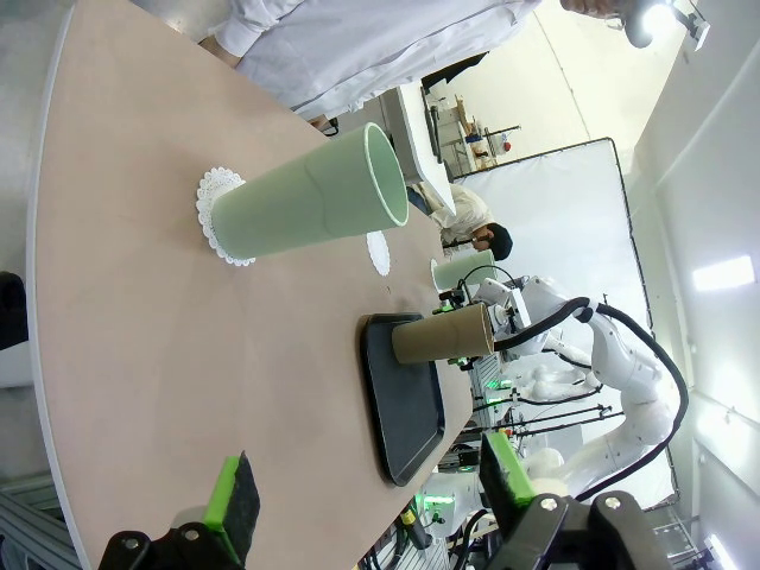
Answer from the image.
1. A laser rangefinder at the camera fires one pulse that strikes both the mint cup at (344, 189) and the tan cup at (457, 333). Does the reflection off the mint cup at (344, 189) come back earlier? Answer in JSON.
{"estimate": "yes"}
2. If paint floods the photo upward from the bottom, does the mint cup at (344, 189) stay clear of it longer than the tan cup at (457, 333)? Answer in JSON.
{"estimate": "yes"}
